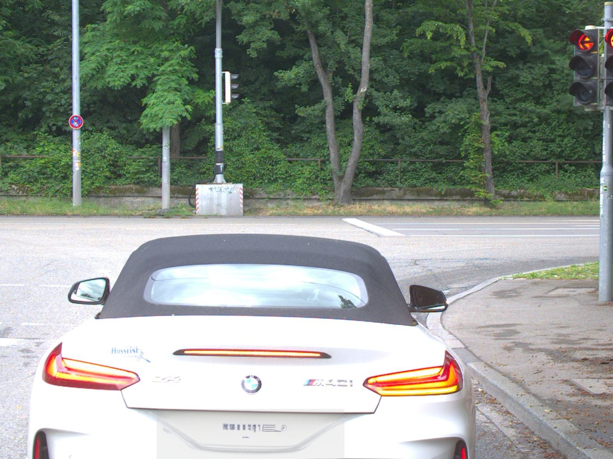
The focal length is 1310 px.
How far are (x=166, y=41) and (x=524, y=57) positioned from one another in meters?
13.1

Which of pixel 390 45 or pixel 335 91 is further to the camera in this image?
pixel 335 91

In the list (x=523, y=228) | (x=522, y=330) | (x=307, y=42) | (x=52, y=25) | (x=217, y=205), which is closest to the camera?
(x=522, y=330)

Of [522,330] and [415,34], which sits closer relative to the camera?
[522,330]

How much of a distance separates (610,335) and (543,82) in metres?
29.5

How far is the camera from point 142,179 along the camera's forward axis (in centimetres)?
4117

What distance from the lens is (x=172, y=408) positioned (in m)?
4.79

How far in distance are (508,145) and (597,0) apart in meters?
6.15

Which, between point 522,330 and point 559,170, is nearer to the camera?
point 522,330

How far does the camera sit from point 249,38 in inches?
1574

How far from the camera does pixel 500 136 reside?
132ft

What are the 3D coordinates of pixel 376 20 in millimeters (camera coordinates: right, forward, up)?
(2148, 40600, 6414)

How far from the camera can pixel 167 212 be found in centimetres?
3902

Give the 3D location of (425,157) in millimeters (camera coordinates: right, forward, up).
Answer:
(3780, 41597, 2257)

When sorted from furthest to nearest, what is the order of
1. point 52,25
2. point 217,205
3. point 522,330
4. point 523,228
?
point 52,25
point 217,205
point 523,228
point 522,330

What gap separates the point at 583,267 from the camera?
20.4 m

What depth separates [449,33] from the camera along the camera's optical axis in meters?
42.7

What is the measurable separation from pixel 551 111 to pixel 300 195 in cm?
830

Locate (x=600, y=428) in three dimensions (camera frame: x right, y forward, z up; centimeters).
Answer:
(183, 819, -123)

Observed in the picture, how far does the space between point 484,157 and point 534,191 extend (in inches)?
85.5

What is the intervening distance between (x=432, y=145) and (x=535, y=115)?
3.41 metres

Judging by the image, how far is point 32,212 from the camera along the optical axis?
3897 cm

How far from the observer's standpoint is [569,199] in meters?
41.2
